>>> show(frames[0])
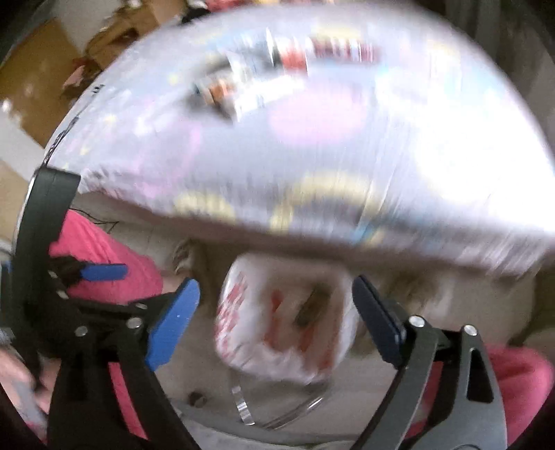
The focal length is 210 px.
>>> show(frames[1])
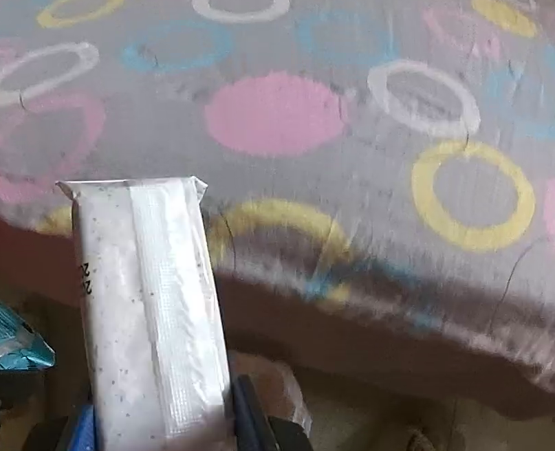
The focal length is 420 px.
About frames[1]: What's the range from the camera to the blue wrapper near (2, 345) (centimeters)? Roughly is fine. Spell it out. sixteen centimetres
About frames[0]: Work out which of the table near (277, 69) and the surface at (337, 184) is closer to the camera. the surface at (337, 184)
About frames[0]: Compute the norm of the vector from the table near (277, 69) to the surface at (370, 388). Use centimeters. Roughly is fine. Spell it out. seventy-six centimetres
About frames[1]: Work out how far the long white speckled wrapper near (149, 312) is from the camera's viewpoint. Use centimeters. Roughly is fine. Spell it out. ten centimetres
